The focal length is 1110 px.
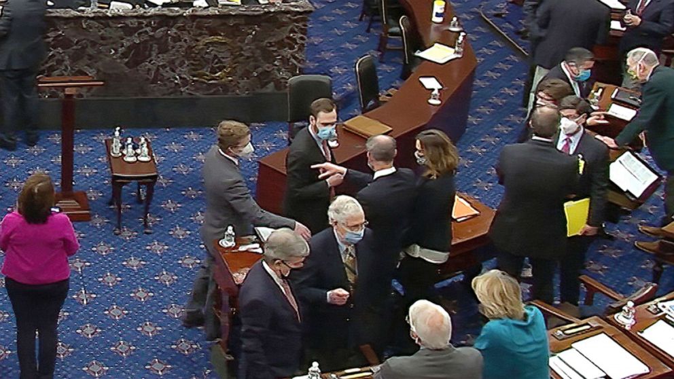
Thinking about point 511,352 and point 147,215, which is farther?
point 147,215

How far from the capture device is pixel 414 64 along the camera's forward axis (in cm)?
1056

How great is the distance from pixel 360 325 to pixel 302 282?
59 centimetres

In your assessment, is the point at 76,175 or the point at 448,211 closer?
the point at 448,211

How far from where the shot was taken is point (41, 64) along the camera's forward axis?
31.1 feet

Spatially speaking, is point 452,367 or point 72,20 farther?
point 72,20

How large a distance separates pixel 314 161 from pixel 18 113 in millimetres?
3687

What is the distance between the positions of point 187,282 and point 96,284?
63cm

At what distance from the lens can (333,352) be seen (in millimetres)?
6258

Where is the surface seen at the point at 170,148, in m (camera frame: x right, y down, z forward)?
(-1.46, -0.36, 9.71)

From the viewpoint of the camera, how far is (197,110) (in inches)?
397

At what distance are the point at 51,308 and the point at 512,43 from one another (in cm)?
735

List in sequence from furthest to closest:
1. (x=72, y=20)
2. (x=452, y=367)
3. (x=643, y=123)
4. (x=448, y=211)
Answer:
1. (x=72, y=20)
2. (x=643, y=123)
3. (x=448, y=211)
4. (x=452, y=367)

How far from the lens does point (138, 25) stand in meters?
9.60

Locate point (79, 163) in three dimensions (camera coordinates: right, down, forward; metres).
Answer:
(-2.17, -0.22, 9.34)

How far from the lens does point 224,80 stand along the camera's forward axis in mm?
10086

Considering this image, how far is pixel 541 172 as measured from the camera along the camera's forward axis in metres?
6.44

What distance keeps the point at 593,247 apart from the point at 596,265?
266mm

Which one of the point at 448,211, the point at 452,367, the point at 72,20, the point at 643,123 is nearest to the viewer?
the point at 452,367

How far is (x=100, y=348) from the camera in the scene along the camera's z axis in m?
7.09

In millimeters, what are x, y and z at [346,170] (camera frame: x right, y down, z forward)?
(57, -116, 6871)

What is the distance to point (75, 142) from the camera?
9680 mm

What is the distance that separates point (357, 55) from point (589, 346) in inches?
249
